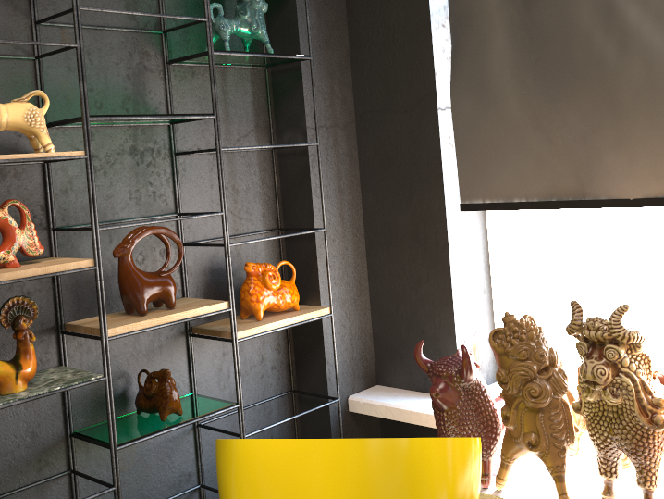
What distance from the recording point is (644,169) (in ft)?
8.61

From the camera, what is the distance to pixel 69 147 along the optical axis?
2720mm

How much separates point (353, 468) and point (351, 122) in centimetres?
181

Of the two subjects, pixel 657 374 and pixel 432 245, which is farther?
pixel 432 245

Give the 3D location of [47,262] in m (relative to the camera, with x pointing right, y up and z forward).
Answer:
(-0.86, -0.04, 2.52)

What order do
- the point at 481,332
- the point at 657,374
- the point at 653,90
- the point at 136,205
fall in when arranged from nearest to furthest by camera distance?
the point at 657,374 < the point at 653,90 < the point at 136,205 < the point at 481,332

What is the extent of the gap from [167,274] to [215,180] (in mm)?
515

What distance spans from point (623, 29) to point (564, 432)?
1.29 metres

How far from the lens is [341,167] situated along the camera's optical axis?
11.2ft

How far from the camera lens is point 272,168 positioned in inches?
133

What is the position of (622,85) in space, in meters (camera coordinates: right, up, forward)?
(0.95, 0.53, 2.61)

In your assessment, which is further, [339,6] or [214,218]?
[339,6]

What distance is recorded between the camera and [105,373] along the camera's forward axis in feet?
8.33

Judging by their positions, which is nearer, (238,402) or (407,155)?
(238,402)

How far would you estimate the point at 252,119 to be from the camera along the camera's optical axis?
329 cm

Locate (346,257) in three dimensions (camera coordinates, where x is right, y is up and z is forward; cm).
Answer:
(6, -3, 344)

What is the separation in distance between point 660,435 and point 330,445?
868 millimetres

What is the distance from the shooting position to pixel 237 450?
6.54 ft

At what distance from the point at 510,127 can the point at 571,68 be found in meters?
0.32

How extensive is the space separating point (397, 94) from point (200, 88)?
31.3 inches

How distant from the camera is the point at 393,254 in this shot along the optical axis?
3.42 meters

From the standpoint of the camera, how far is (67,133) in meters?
2.71

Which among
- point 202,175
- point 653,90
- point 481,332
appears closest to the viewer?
point 653,90
